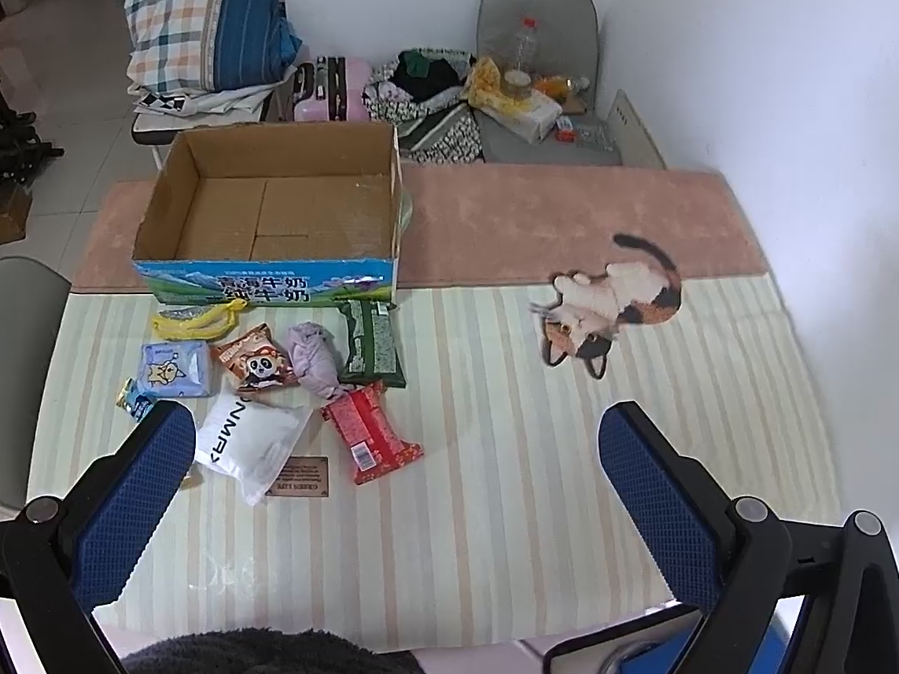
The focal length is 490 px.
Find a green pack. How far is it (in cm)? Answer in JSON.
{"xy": [371, 361], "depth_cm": 58.4}
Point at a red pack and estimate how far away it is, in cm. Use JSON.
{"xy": [359, 418], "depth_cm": 54.5}
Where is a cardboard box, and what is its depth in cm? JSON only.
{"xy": [271, 215], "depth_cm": 74.0}
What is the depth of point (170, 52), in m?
1.233
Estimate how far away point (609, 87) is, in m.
1.358
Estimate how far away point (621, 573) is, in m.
0.458
